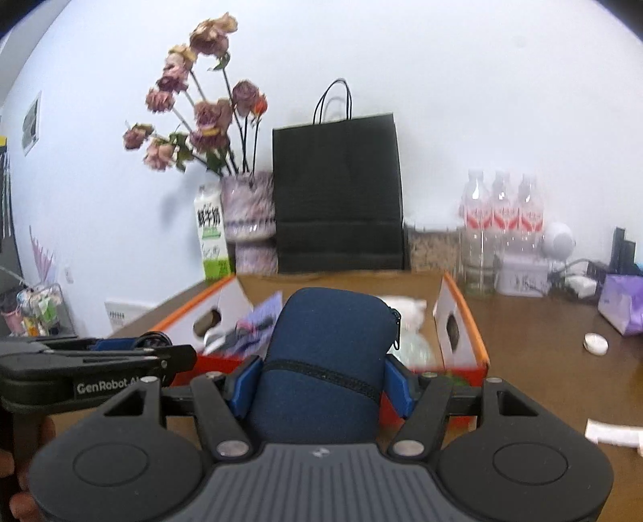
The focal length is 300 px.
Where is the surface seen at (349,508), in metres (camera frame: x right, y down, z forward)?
(0.005, 0.036, 0.040)

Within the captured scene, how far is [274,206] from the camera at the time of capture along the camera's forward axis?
59.9 centimetres

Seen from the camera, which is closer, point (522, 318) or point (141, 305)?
point (522, 318)

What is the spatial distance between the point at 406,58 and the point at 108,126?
3.418ft

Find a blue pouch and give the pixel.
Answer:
(322, 361)

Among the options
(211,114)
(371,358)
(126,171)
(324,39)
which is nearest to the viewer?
(371,358)

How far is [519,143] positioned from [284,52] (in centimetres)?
58.9

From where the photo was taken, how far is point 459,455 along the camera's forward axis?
1.97 inches

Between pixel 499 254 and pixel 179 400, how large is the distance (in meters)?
0.577

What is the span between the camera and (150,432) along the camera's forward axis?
2.15 inches

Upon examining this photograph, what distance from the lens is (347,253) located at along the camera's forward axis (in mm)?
582

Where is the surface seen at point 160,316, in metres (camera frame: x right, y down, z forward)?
(-0.318, 0.051, 0.525)

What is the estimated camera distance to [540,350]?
0.311 metres

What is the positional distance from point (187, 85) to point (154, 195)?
1.606 feet

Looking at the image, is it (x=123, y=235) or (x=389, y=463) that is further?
(x=123, y=235)

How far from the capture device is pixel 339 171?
0.535m

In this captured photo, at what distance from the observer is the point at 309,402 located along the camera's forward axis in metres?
0.108

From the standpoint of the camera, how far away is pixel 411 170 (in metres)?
0.591
